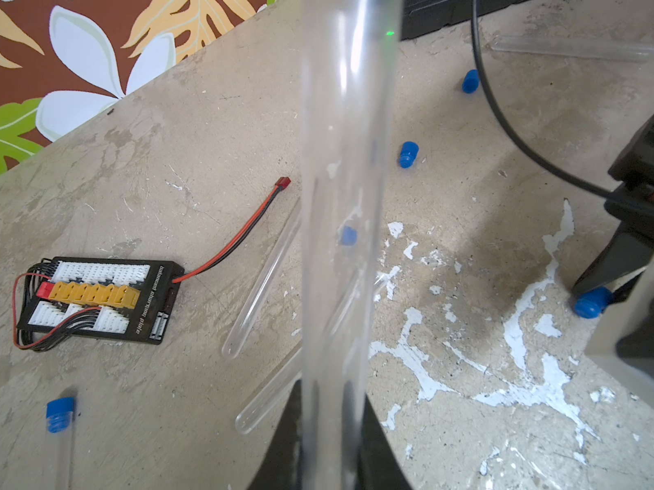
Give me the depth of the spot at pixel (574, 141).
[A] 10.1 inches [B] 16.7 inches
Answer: A
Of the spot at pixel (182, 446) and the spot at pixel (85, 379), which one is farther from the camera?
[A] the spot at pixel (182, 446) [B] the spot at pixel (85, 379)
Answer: B
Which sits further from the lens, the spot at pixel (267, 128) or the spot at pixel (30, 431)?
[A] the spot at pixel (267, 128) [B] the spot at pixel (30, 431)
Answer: A
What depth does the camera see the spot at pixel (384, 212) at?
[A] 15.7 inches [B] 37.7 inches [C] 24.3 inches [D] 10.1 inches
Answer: D
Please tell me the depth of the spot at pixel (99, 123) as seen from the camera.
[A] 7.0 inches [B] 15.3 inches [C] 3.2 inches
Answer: B
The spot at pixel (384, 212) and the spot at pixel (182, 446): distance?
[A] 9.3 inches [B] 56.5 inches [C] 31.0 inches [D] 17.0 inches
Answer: A
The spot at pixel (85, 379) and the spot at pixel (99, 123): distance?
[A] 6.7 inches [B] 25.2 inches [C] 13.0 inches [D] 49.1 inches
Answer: C
